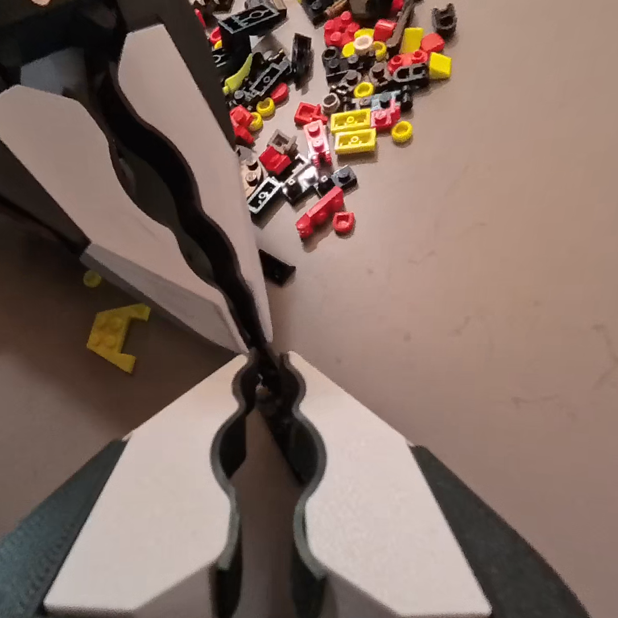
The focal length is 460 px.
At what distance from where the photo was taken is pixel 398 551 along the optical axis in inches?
2.66

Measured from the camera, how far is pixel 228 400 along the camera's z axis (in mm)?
104

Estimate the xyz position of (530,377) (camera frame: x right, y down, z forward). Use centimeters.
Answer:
(7.3, 2.5, 15.6)

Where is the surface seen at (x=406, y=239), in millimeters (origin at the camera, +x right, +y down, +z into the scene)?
(36, -23, 187)

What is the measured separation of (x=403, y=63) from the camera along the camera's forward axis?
0.215 meters

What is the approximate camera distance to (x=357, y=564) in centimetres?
6.5

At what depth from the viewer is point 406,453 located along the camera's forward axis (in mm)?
90

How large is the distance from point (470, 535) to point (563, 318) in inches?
4.44

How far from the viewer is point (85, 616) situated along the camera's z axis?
5.4 cm

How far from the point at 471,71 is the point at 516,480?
0.529 feet

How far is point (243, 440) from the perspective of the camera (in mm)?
104

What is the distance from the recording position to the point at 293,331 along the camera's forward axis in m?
0.180

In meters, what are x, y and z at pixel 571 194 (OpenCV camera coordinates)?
(0.092, -0.037, 0.181)

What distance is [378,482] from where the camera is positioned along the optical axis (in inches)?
3.21
